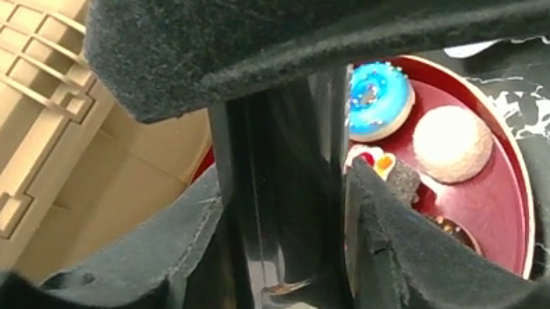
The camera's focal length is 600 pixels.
If the camera turned away from the blue doughnut by mistake, from which edge of the view would the blue doughnut leave, left or right?
1. right 2. left
1
Would rotating the camera to the right push the blue doughnut further from the centre of view?
1. no 2. yes
1
A vertical line starts at the photo's centre and slides sideways. To cross the pink round cake before reaching a side edge, which way should it slide, right or left?
1. right 2. left
1
